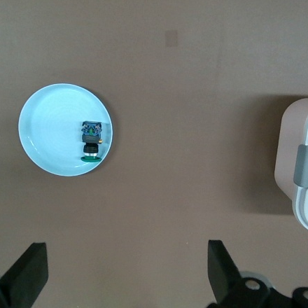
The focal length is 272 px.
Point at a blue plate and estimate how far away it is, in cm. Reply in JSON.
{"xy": [46, 140], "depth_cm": 55.2}
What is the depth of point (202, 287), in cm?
63.1
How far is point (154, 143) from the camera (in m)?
0.557
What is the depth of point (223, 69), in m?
0.525
